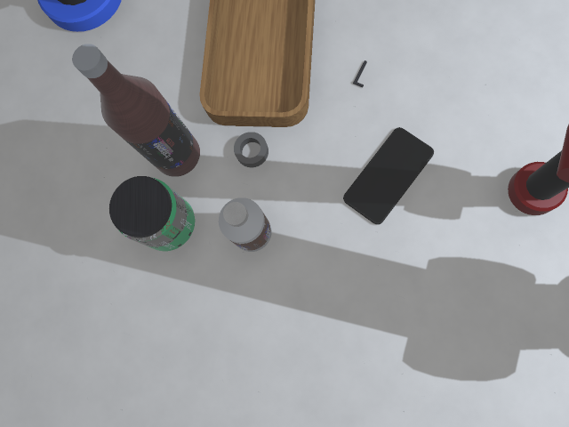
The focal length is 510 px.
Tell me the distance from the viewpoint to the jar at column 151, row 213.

approximately 67 centimeters

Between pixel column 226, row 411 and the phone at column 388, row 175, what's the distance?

approximately 41 centimeters

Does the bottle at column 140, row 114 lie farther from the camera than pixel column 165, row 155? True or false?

false

